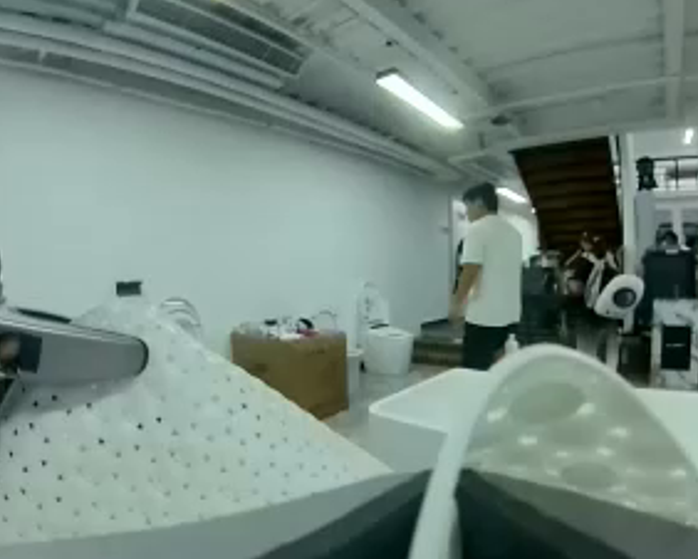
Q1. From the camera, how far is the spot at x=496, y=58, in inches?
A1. Roughly 107.5 inches.

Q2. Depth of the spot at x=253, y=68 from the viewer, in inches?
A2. Roughly 108.4 inches.

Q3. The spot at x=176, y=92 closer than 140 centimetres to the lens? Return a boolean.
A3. False

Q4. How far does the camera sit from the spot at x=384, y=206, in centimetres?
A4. Roughly 478.4 centimetres.

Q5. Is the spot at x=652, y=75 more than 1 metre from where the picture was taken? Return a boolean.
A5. True

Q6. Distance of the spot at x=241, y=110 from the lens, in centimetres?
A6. Roughly 325.3 centimetres.

